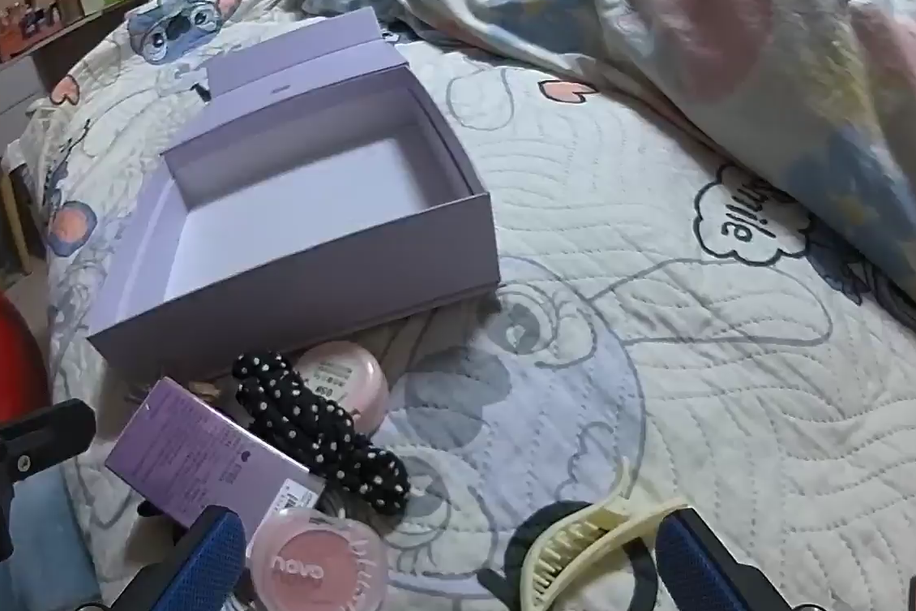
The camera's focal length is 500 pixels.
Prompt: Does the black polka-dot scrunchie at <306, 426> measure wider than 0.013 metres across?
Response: Yes.

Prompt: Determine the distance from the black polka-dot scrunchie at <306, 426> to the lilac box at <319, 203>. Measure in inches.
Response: 7.9 inches.

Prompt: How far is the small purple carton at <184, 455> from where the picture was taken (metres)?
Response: 0.186 metres.

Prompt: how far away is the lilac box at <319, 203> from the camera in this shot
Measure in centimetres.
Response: 33.8 centimetres.

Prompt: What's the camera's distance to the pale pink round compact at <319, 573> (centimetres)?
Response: 17.5 centimetres.

